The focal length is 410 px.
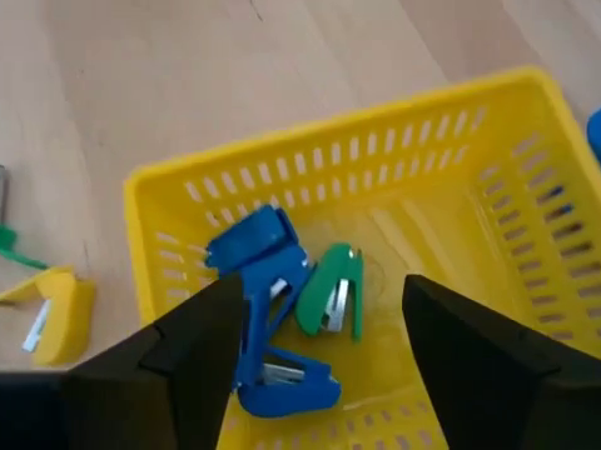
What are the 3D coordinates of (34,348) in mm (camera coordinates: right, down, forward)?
(-115, 53, 171)

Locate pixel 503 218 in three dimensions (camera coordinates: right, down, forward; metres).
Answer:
(0.087, -0.003, 0.176)

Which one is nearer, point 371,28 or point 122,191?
point 122,191

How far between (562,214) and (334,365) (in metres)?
0.105

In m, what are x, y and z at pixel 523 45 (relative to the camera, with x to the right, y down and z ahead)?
(0.117, -0.094, 0.215)

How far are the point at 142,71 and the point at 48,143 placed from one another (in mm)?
63

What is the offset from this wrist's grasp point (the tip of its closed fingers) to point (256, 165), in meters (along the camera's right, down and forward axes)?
(-0.024, -0.041, 0.042)

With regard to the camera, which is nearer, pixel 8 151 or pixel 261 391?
pixel 261 391

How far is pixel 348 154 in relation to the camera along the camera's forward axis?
158mm

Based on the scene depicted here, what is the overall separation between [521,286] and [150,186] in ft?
0.513

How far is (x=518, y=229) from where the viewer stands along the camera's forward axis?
0.563 ft

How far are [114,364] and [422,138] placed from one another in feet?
0.449

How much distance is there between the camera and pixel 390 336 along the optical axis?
17.6 centimetres

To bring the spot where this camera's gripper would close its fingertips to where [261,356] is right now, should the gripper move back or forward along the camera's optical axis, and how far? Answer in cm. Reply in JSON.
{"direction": "forward", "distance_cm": 4.4}

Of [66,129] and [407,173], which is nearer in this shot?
[407,173]

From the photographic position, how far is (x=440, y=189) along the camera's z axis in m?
0.192

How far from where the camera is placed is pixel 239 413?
0.545 feet

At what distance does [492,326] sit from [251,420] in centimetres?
12.6

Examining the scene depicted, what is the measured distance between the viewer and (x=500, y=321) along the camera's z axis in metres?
0.077

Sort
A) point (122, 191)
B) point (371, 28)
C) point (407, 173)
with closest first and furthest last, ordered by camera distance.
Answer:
point (407, 173), point (122, 191), point (371, 28)

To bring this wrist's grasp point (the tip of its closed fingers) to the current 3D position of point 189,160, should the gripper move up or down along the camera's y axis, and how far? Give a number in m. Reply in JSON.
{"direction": "up", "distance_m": 0.041}

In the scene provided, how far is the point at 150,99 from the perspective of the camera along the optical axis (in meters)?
0.215

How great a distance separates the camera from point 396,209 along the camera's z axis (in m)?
0.191

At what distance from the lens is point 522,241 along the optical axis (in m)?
0.170

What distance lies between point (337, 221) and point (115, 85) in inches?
5.61

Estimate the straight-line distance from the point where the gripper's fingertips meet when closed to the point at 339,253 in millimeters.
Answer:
57

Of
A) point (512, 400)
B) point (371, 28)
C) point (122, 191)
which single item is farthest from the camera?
point (371, 28)
